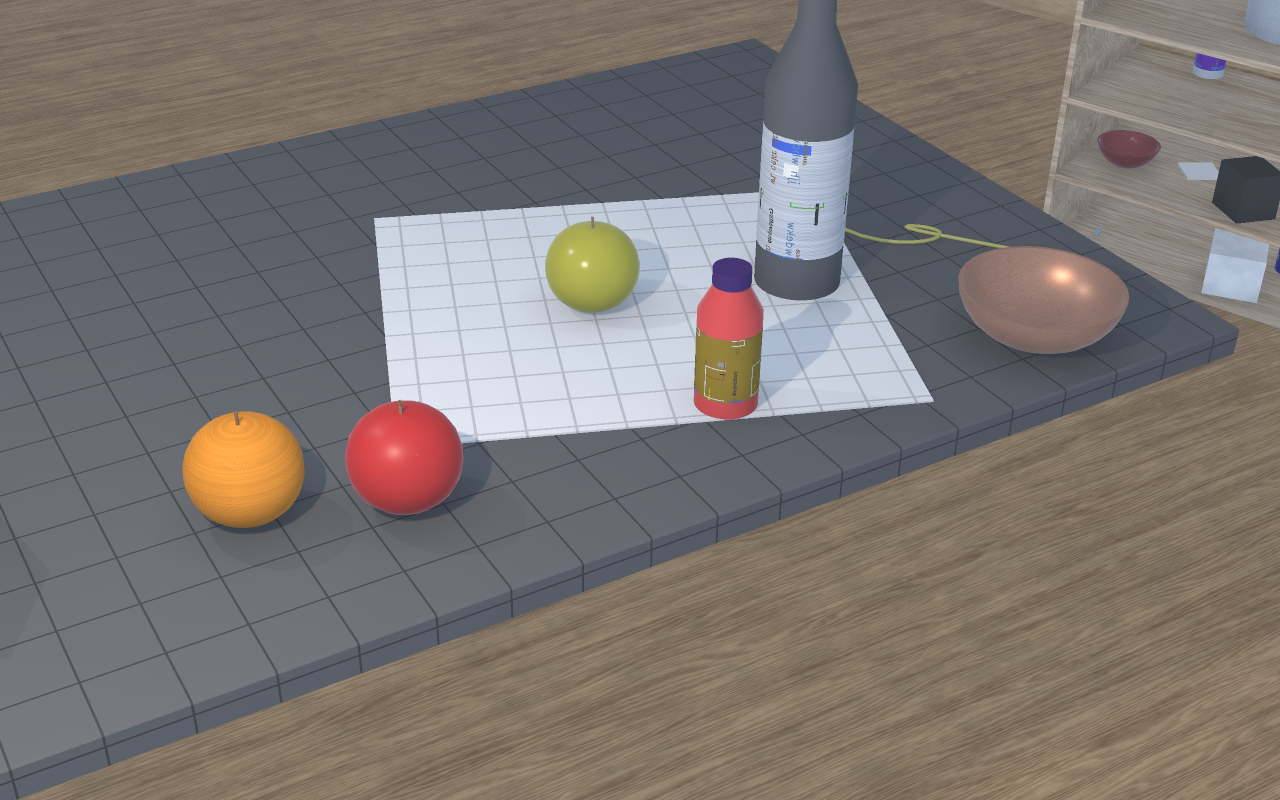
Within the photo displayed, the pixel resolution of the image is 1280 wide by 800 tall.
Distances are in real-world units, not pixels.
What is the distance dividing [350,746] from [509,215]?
0.746 metres

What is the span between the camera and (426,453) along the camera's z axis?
3.816 feet

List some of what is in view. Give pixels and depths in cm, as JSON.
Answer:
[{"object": "bowl", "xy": [1042, 298], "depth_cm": 145.6}]

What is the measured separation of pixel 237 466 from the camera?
3.751 feet

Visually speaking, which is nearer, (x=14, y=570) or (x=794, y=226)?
(x=14, y=570)

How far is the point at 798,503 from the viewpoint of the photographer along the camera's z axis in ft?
4.107

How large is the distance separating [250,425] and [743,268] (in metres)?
0.378

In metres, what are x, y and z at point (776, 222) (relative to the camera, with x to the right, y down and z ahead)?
(0.116, -0.150, 1.430)

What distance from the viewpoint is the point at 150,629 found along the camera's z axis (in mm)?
1101

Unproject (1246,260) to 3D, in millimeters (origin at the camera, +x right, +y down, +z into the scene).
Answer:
(1018, -234, 2834)

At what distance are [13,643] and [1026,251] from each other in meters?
0.872

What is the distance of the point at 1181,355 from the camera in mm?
1414

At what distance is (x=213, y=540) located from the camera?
3.868ft

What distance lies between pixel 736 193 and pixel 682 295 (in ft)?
0.681

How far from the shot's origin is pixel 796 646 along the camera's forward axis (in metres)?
2.153

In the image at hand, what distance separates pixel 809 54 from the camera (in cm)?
135.3

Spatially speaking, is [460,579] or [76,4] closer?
[460,579]
